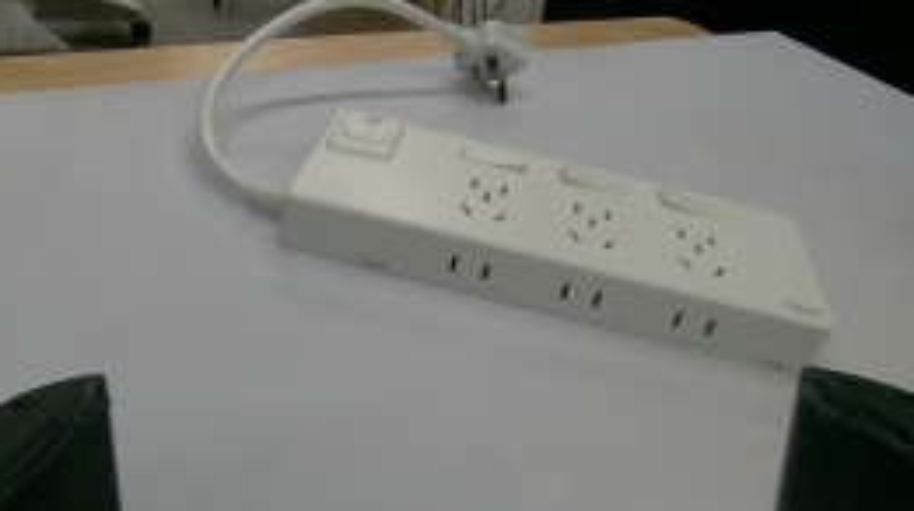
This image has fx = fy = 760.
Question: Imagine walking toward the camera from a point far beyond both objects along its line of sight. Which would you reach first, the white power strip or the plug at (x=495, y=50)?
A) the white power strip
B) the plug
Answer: B

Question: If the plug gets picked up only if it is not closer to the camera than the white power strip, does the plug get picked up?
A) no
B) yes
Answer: B

